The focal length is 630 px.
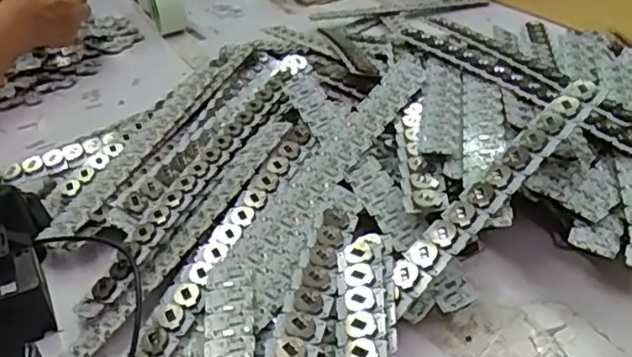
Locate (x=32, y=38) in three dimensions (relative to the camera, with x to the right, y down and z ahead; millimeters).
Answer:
(-370, -182, 815)

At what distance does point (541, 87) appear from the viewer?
49.9cm

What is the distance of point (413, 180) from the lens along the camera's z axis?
44.0cm

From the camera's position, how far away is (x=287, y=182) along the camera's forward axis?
468 millimetres

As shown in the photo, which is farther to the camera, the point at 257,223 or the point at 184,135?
the point at 184,135

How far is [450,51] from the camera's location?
560 mm

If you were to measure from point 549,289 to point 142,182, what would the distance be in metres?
0.31

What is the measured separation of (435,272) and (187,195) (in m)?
0.20

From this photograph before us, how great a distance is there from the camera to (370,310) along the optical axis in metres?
0.36

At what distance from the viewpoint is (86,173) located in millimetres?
548

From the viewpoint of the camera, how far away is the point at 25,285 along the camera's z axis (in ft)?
1.34

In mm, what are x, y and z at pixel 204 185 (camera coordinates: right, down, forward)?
(-87, 6, 487)

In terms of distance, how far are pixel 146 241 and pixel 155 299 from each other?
0.04 meters

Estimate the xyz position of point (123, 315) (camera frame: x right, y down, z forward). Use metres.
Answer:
(-0.129, 0.091, 0.419)

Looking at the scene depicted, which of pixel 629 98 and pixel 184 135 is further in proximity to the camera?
pixel 184 135

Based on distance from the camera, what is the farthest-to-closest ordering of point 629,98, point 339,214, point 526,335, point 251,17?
1. point 251,17
2. point 629,98
3. point 339,214
4. point 526,335

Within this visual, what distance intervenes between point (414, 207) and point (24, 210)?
0.30 meters

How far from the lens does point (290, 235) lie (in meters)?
0.43

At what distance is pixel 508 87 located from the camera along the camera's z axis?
1.662 ft

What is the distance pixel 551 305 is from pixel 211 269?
22.5 centimetres

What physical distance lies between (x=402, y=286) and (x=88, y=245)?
0.26 meters

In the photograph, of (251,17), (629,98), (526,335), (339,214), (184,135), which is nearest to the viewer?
(526,335)

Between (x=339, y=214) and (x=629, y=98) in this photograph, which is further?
(x=629, y=98)
